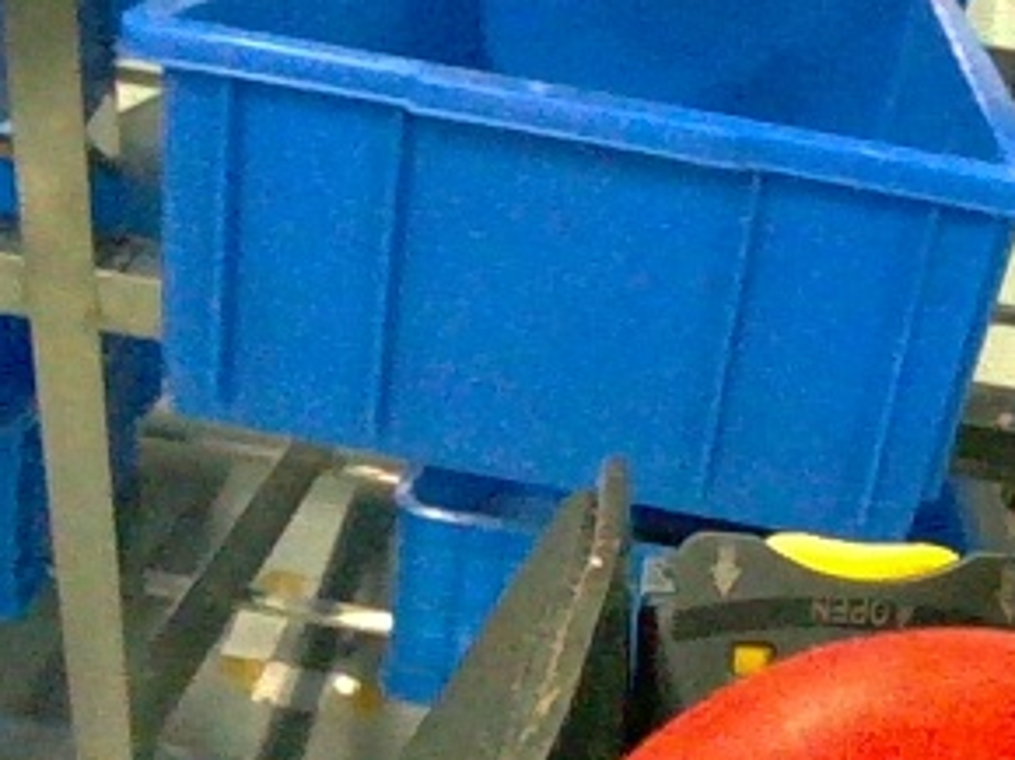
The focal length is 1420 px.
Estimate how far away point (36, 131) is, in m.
0.680
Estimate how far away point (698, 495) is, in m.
0.582
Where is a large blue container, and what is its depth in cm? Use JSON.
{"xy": [533, 180], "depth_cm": 53.6}
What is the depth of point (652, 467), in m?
0.582
